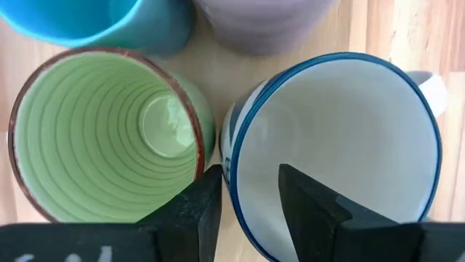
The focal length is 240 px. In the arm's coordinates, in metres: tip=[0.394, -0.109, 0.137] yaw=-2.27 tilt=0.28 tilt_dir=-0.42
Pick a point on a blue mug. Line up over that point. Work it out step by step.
Blue mug: at (147, 25)
Spot straight below the gripper: (251, 138)
Gap right in the image ≈ -0.056 m
Gap up in the image ≈ 0.073 m
Image right, in the arm's axes = (cos(yaw), sin(yaw)) = (cos(-2.27), sin(-2.27)) = (-0.644, -0.765)
Image up, in the arm's axes = (-sin(yaw), cos(yaw)) = (0.765, -0.644)
Move = gap right × image right + gap up × image up = -0.056 × (-0.644, -0.765) + 0.073 × (0.765, -0.644) = (0.092, -0.004) m
Goal = tip + move = (0.394, -0.109) + (0.092, -0.004) = (0.486, -0.113) m
Distance to move = √(0.092² + (-0.004)²) = 0.092 m
Lined up already (within 0.02 m)? 0.092 ≥ 0.02, so no
